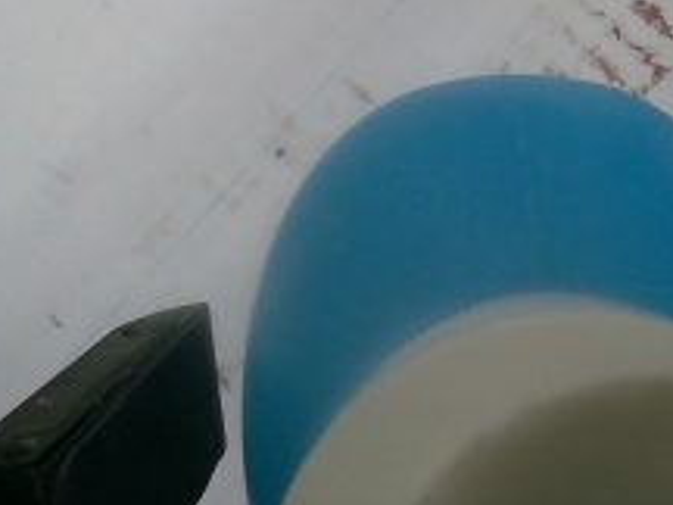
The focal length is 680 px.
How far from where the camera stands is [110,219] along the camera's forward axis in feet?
0.773

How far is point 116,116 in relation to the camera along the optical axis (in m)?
0.234

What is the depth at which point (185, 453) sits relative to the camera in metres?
0.092

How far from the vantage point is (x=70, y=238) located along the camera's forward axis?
0.238 metres

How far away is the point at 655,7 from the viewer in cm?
20.3

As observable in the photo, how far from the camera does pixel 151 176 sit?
0.233 meters

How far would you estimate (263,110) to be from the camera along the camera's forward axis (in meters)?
0.225

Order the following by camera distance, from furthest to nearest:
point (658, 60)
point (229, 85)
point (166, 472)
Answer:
point (229, 85) → point (658, 60) → point (166, 472)

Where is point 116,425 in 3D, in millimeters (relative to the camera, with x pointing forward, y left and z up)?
(76, 23, -19)

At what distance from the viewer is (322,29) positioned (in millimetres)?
221

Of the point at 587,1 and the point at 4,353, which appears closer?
the point at 587,1

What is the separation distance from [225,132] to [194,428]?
146 mm

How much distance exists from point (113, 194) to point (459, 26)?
0.124 m

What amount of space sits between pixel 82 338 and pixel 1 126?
73 mm

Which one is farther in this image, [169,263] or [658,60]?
[169,263]

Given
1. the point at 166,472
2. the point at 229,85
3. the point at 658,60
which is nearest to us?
the point at 166,472

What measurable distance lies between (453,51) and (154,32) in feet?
0.313

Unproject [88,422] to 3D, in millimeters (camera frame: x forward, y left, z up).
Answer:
(73, 25, -18)

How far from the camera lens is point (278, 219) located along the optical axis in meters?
0.226

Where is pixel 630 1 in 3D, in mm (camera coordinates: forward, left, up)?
(204, -92, 79)
